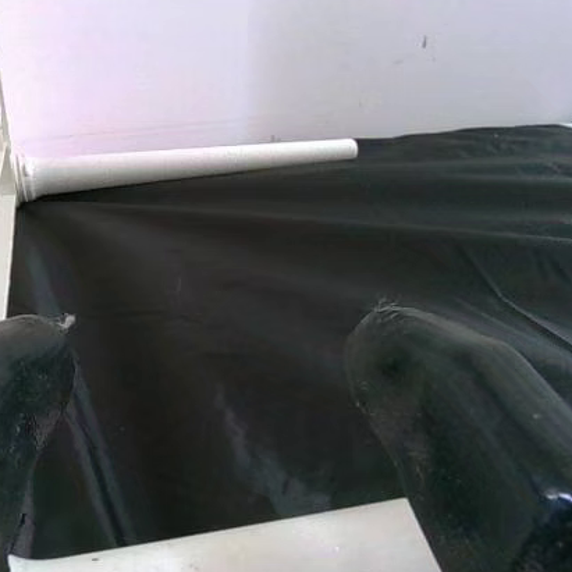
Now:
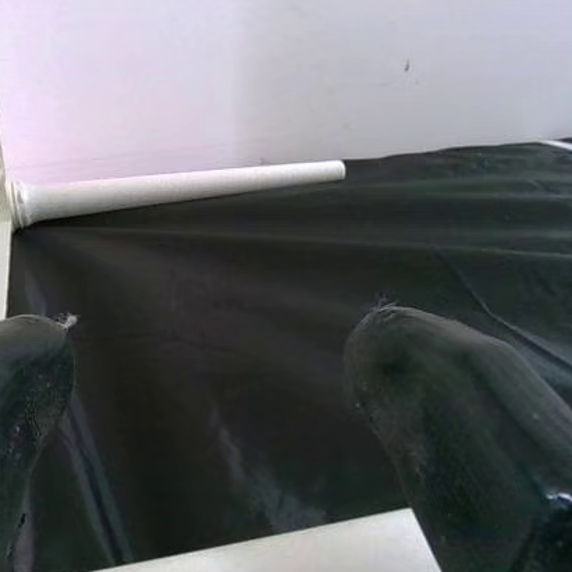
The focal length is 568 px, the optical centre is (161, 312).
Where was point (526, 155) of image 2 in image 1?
[543, 137]
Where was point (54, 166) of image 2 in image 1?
[61, 139]
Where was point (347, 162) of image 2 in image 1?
[359, 141]
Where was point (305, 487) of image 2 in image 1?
[311, 472]
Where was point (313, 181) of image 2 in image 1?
[325, 160]
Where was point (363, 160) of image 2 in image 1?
[376, 139]
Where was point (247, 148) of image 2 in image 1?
[257, 124]
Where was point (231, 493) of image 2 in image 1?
[235, 475]
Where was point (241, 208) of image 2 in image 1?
[250, 186]
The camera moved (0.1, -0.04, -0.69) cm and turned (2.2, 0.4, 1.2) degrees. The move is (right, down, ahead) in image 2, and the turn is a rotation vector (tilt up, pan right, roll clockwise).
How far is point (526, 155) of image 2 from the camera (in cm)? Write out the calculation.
In image 1: (543, 137)
Lens distortion: small
Corrected for the turn = (543, 137) rotated by (-2.2, -0.4, -1.2) degrees = (530, 154)
Shift in x = 530 − 526 = 4 px, too small to triangulate
Depth ≈ 78.8 cm
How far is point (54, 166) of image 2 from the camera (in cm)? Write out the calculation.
In image 1: (61, 139)
Lens distortion: small
Corrected for the turn = (61, 139) rotated by (-2.2, -0.4, -1.2) degrees = (55, 165)
Shift in x = 55 − 54 = 1 px, too small to triangulate
Depth ≈ 69.7 cm
